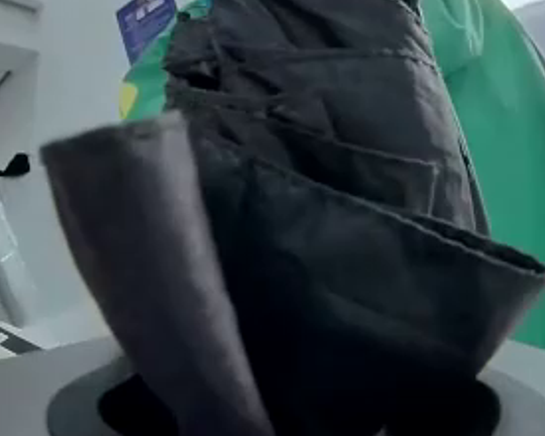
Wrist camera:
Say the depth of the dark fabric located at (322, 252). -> The dark fabric located at (322, 252) sits about 61 mm away.
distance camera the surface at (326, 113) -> Approximately 68 mm.
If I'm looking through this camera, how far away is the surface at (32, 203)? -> 1280 mm.
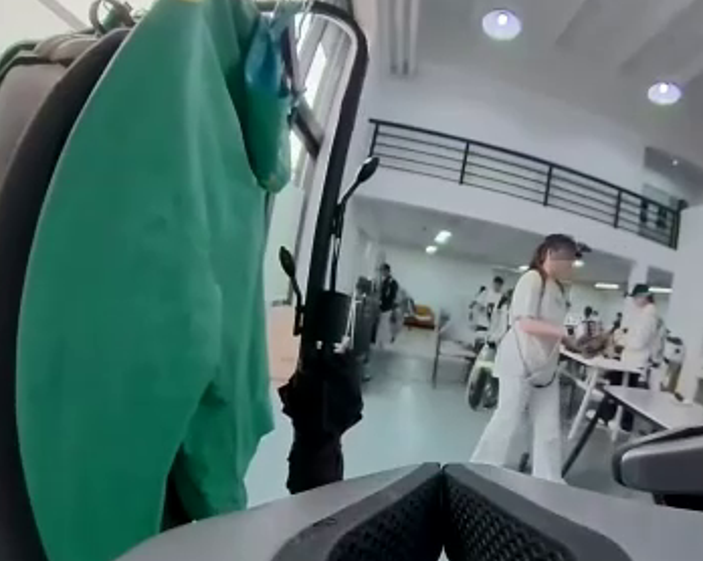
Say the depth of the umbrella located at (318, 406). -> The umbrella located at (318, 406) sits about 331 mm away.
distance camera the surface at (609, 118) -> Approximately 3791 mm.
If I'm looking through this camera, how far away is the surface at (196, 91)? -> 205 mm.
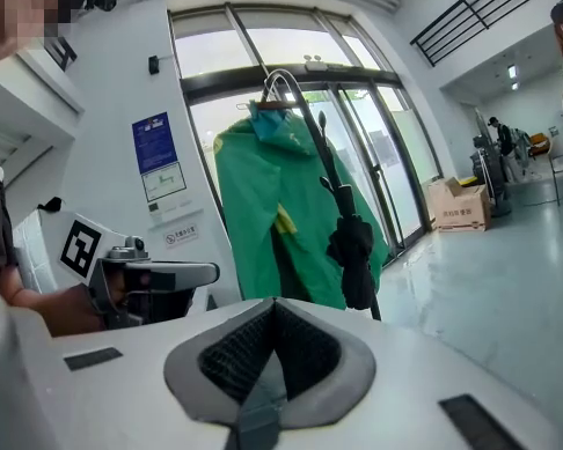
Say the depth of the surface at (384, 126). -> The surface at (384, 126) sits about 2187 mm away.
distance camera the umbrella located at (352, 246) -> Approximately 359 mm.
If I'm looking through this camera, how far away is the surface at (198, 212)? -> 1172 mm.
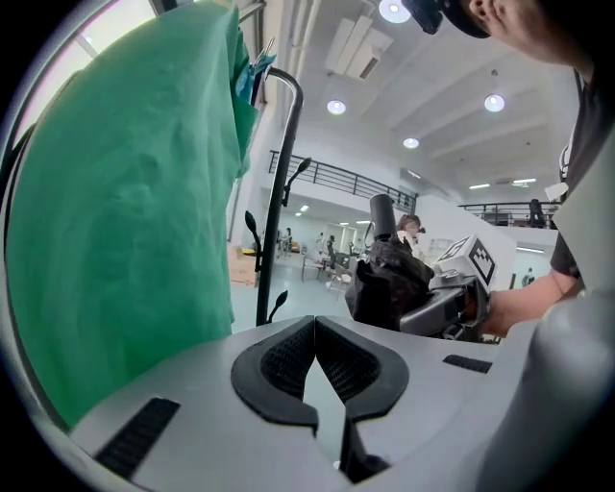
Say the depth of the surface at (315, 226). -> The surface at (315, 226) sits about 4909 mm away.
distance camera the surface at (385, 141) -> Approximately 4341 mm.
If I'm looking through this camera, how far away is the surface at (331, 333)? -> 81 mm.
